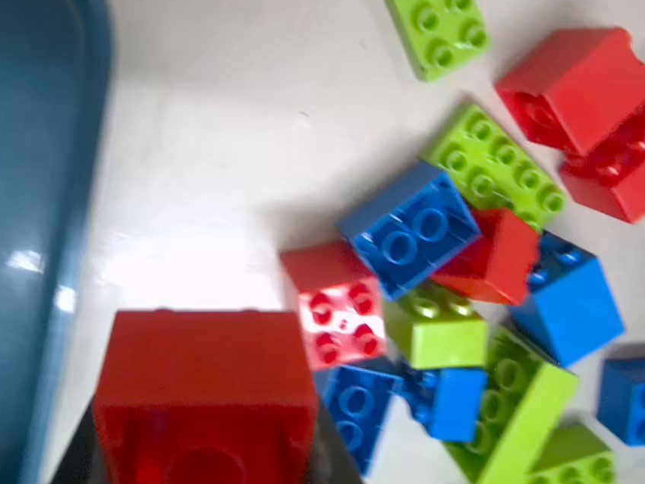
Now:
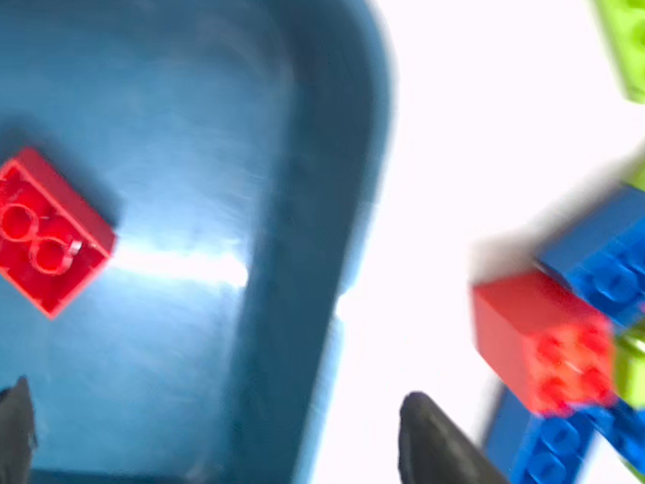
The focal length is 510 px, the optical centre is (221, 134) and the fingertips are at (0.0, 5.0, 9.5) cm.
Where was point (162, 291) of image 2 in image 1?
out of view
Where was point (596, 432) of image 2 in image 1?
[393, 396]
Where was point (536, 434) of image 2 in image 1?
[331, 396]
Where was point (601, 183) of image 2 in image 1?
[400, 159]
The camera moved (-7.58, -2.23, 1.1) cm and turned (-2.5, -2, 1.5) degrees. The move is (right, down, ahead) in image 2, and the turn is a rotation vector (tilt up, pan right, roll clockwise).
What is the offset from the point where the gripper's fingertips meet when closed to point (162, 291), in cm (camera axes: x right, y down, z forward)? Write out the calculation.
In image 1: out of view, so can't triangulate
Estimated depth ≈ 21.1 cm
Right of the camera ≈ -2.5 cm
Down from the camera ≈ 6.1 cm
Offset = (right, down, depth) - fingertips = (-2.5, 6.1, 21.1) - (0.0, 5.0, 9.5) = (-2.5, 1.1, 11.6) cm
Between the fingers? no
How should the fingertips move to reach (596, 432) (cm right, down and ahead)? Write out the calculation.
In image 1: (393, 396)
Lens distortion: small
With the camera's turn undone = (393, 396) rotated by (2.5, 2, -1.5) degrees = (416, 367)
Parallax in x = 416 - 596 = -180 px
Pixels from centre = 416 - 221 = 195 px
Depth = (focal length * move right - pixels from centre * move ahead) / parallax = (510 * (-7.58) - 195 * 1.1) / (-180) = (-3865.8 - 214.5) / (-180) = -4080.3 / (-180) = 22.7 cm
Right of the camera ≈ 16.8 cm
Down from the camera ≈ 12.5 cm
Offset = (right, down, depth) - fingertips = (16.8, 12.5, 22.7) - (0.0, 5.0, 9.5) = (16.8, 7.5, 13.2) cm
Between the fingers? no
